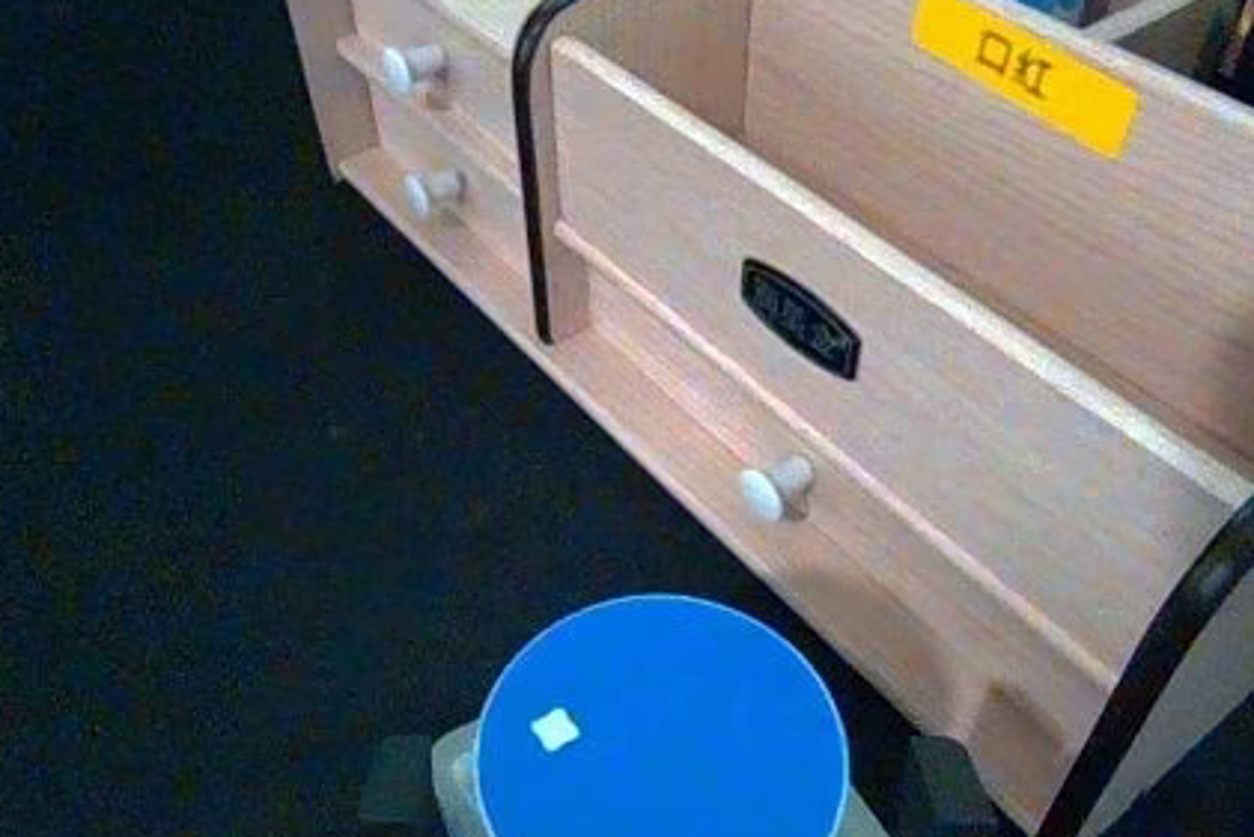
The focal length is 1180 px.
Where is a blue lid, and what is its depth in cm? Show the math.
Location: (659, 743)
Edge pixels: (478, 768), (847, 768)
Apparent span = 847 - 478 = 369 px
True span ≈ 5.1 cm
Depth = focal length · true span / apparent span = 1180 · 5.1 / 369 = 16.3 cm
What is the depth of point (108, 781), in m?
0.229
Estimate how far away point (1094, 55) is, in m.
0.203
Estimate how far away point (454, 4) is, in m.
0.268
